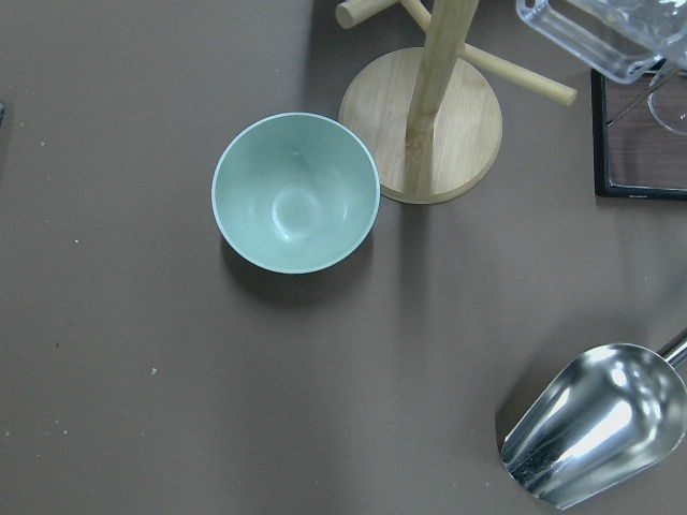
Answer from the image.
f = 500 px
The spot at pixel (234, 97) is at a depth of 0.475 metres.
The estimated depth of the spot at pixel (466, 20) from the camera is 0.297 metres.
The distance from the spot at pixel (89, 72) to the spot at pixel (466, 20) is 0.373 metres.
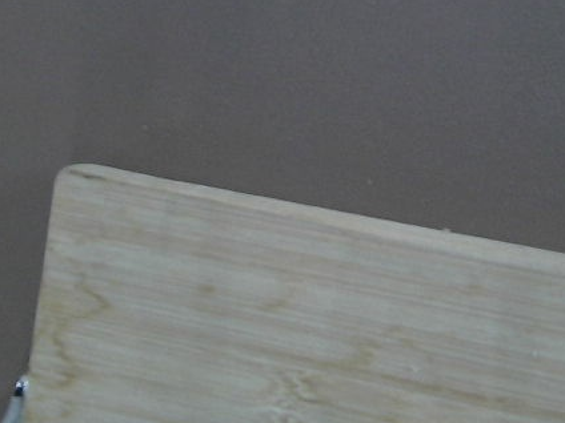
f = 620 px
The spot at pixel (247, 357) is at a depth of 0.167 metres.
The estimated depth of the spot at pixel (87, 123) from the camera is 0.181 metres.
The distance from the spot at pixel (87, 123) to the spot at pixel (247, 357) is 0.082 metres.
